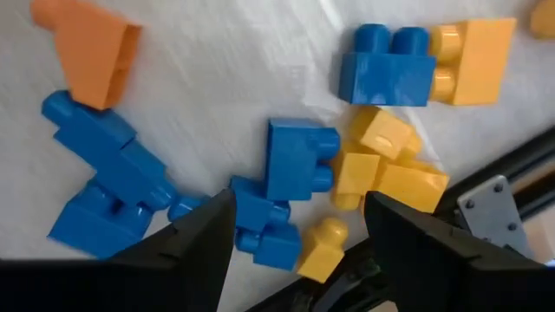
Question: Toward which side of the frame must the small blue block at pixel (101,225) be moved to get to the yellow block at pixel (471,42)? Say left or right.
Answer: right

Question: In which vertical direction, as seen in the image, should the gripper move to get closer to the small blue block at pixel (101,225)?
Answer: down

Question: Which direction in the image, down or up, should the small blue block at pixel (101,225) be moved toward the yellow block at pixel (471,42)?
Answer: up

